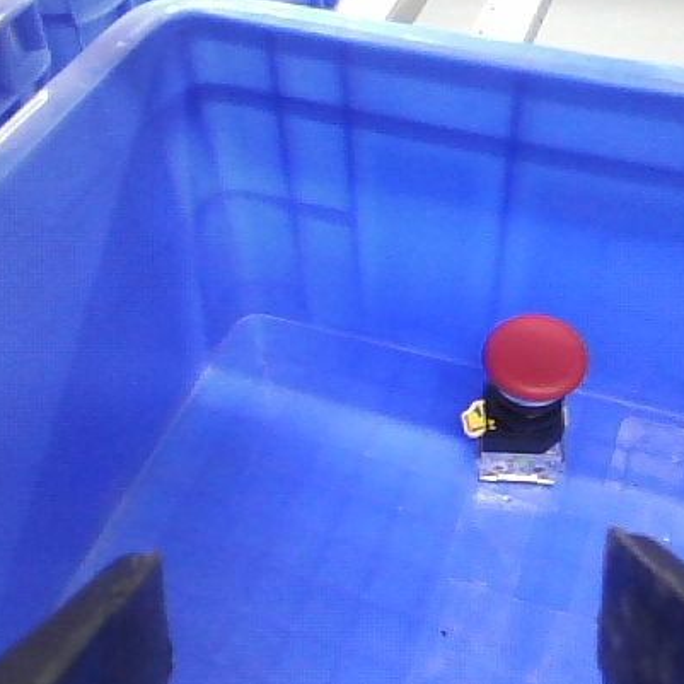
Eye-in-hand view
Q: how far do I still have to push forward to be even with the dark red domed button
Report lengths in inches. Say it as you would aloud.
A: eight inches
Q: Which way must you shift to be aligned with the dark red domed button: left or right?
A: right
